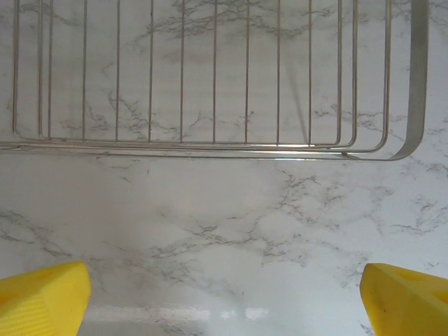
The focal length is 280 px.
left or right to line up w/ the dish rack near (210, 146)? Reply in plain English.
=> That's left.
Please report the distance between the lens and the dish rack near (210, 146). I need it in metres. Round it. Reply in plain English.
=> Somewhere near 0.28 metres.
